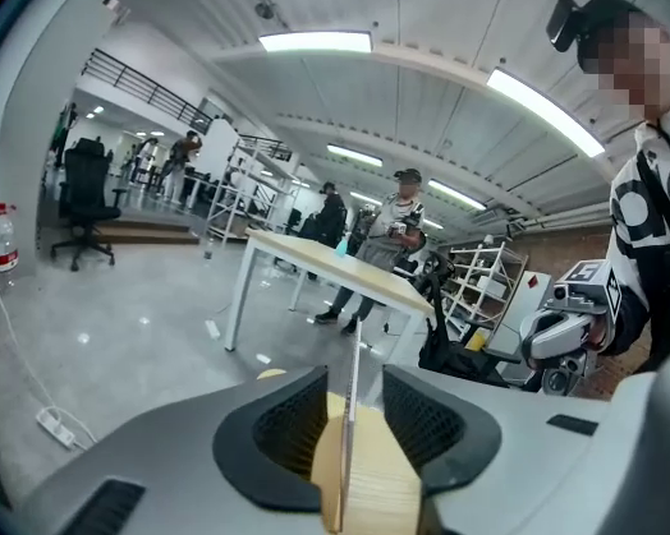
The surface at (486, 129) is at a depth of 163.1 cm.
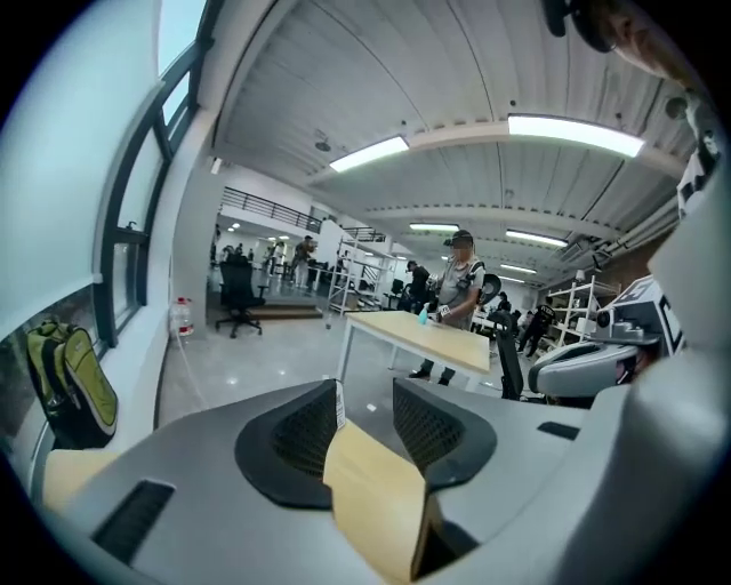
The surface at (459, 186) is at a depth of 227.9 cm.
